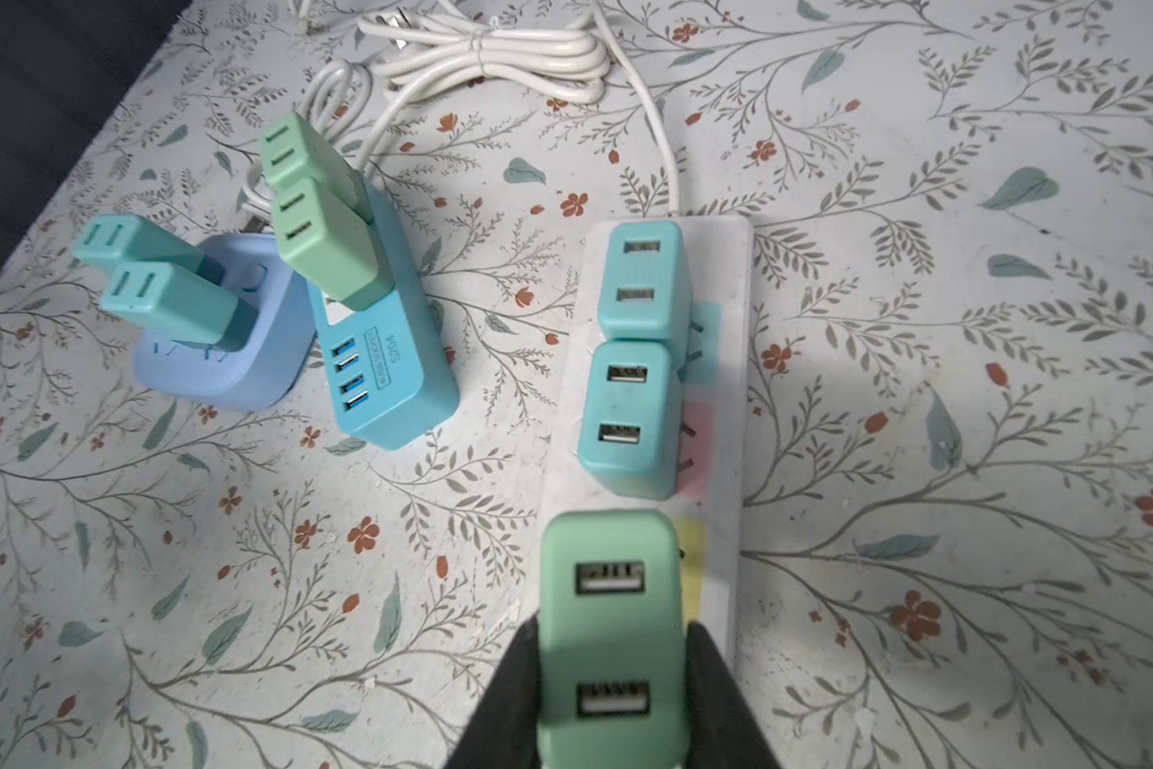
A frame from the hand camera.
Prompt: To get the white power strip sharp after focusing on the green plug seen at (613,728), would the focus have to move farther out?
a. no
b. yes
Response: b

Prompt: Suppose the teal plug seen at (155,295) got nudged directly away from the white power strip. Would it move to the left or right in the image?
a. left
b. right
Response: a

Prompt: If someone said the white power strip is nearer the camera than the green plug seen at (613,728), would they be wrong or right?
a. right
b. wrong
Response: b

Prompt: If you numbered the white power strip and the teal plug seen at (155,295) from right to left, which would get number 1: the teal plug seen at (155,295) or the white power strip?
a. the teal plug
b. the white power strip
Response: b

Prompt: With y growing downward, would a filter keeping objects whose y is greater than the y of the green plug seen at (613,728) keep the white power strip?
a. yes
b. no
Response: b

